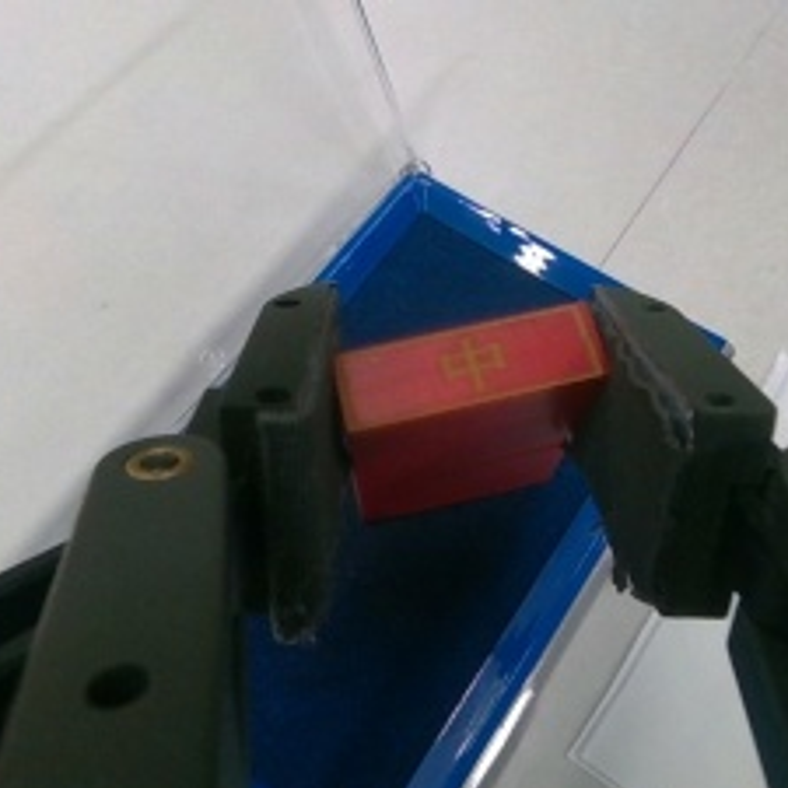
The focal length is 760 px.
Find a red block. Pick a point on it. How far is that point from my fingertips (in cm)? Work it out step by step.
Where the fingertips would meet: pixel (443, 387), depth ≈ 10.8 cm
Red block: pixel (467, 397), depth ≈ 8.1 cm
Ahead = object depth - fingertip depth = 8.1 - 10.8 = -2.7 cm
Right of the fingertips ≈ 0.1 cm
Down from the fingertips ≈ 0.2 cm
Straight-line distance = sqrt(ahead^2 + right^2 + down^2) = sqrt((-2.7)^2 + 0.1^2 + 0.2^2) = 2.7 cm
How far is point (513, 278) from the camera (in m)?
0.17
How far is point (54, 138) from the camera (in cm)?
20.4
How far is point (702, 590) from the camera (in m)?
0.08
